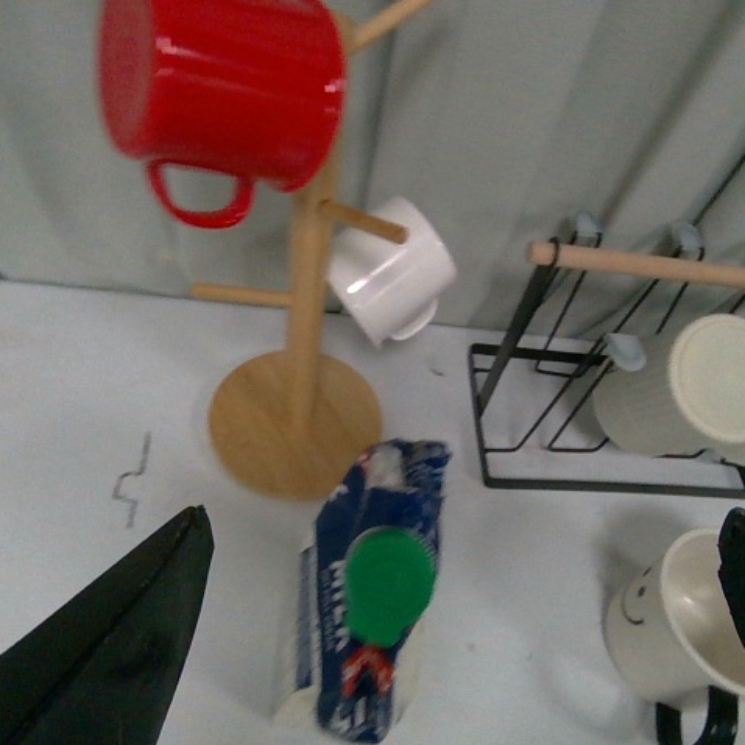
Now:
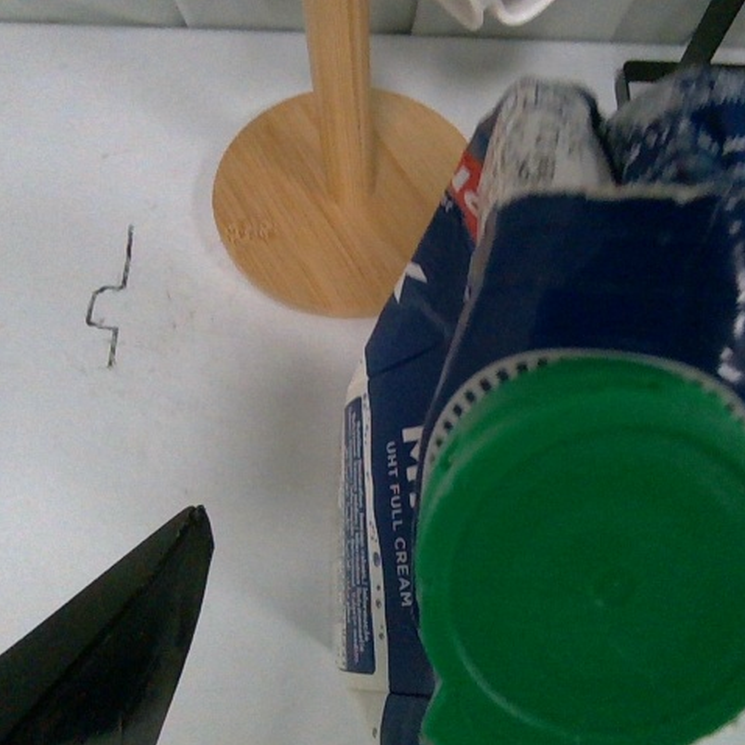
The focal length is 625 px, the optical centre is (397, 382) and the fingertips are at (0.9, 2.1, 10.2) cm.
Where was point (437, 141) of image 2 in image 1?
[354, 389]
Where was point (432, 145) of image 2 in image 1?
[351, 391]
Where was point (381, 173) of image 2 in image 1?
[318, 408]
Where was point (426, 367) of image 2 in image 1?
[345, 532]
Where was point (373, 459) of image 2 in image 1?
[317, 577]
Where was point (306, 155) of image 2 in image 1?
[269, 393]
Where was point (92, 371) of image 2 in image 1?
[116, 529]
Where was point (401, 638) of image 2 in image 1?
[329, 662]
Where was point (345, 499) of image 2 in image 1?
[299, 601]
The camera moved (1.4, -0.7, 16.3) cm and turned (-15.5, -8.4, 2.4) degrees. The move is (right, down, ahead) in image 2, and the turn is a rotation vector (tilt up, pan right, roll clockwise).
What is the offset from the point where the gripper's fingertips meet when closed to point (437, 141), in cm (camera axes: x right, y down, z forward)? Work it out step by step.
In image 1: (354, 389)
Lens distortion: small
Corrected for the turn = (354, 389) rotated by (15.5, 8.4, -2.4) degrees = (443, 216)
Disparity in y = 216 - 141 = 75 px
Pixels from centre = 216 - 382 = -166 px
Depth = (focal length * move down - pixels from centre * move ahead) / disparity = (625 * (-0.7) - (-166) * 16.3) / 75 = (-437.5 - (-2705.8)) / 75 = 2268.3 / 75 = 30.2 cm
Right of the camera = (x - centre x) * depth / focal length = (437 - 397) * 30.2 / 625 = 1.9 cm
Down from the camera = (y - centre y) * depth / focal length = (141 - 382) * 30.2 / 625 = -11.6 cm
From the fingertips = (right, down, depth) - fingertips = (1.9, -11.6, 30.2) - (0.9, 2.1, 10.2) = (1.0, -13.7, 20.0) cm
Between the fingers? no
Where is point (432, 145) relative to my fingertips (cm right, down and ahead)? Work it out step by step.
In image 1: (351, 391)
Lens distortion: small
Corrected for the turn = (351, 391) rotated by (15.5, 8.4, -2.4) degrees = (440, 218)
Disparity in y = 218 - 145 = 73 px
Pixels from centre = 218 - 382 = -164 px
Depth = (focal length * move down - pixels from centre * move ahead) / disparity = (625 * (-0.7) - (-164) * 16.3) / 73 = (-437.5 - (-2673.2)) / 73 = 2235.7 / 73 = 30.6 cm
Right of the camera = (x - centre x) * depth / focal length = (432 - 397) * 30.6 / 625 = 1.7 cm
Down from the camera = (y - centre y) * depth / focal length = (145 - 382) * 30.6 / 625 = -11.6 cm
From the fingertips = (right, down, depth) - fingertips = (1.7, -11.6, 30.6) - (0.9, 2.1, 10.2) = (0.8, -13.7, 20.4) cm
Between the fingers? no
